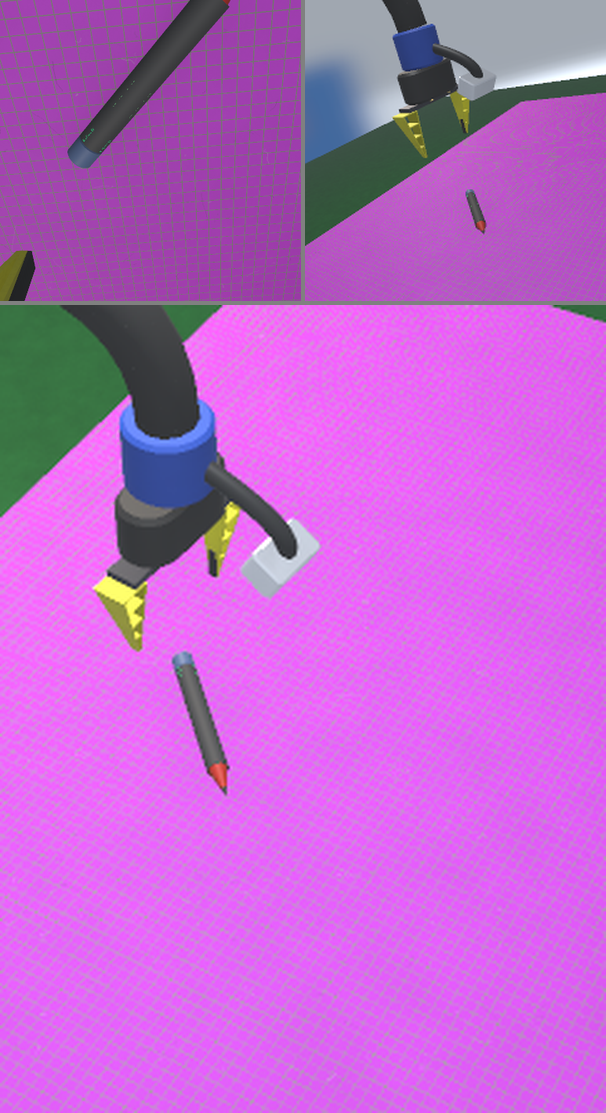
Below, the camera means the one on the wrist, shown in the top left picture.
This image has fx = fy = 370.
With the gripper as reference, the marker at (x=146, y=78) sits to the left.
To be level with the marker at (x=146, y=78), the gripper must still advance 11cm.
